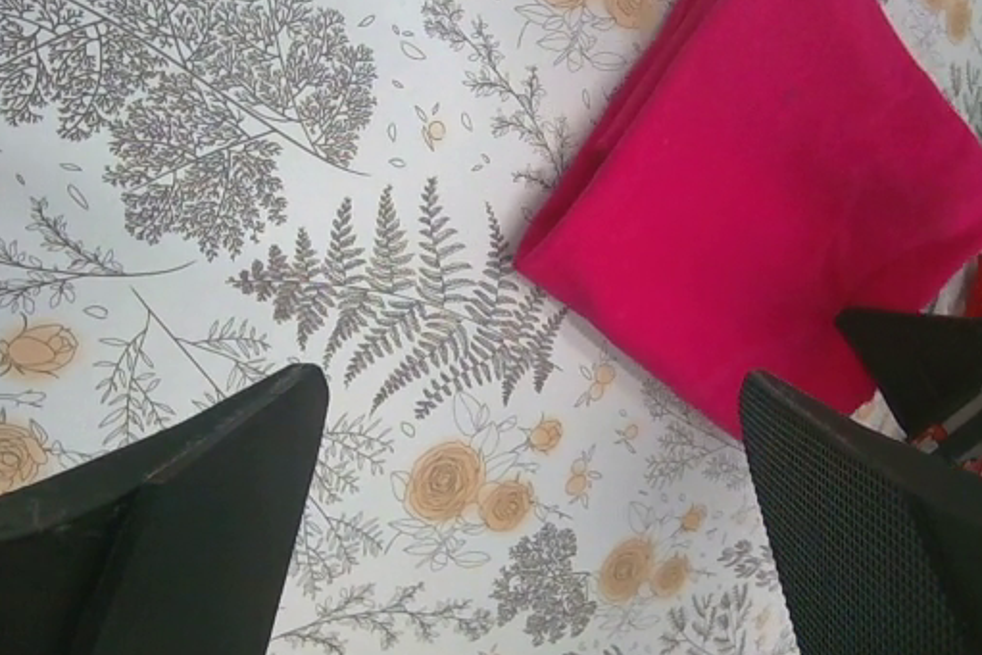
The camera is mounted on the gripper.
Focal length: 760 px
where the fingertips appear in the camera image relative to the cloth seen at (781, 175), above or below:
below
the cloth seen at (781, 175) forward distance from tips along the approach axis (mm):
222
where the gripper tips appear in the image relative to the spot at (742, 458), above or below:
above
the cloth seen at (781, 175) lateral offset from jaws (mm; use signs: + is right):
132
